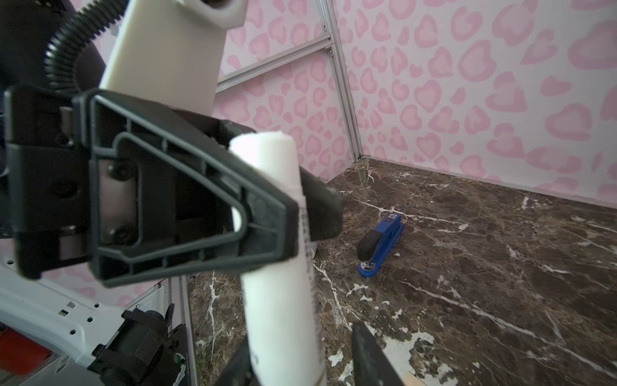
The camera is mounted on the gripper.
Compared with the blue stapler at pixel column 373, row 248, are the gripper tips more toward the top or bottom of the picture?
Bottom.
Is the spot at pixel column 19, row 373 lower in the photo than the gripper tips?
Yes.
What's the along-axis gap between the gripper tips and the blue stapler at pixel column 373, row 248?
Roughly 26.0 centimeters.
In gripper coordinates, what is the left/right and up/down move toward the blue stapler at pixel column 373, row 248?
Right 13.1 centimeters, then down 18.4 centimeters.
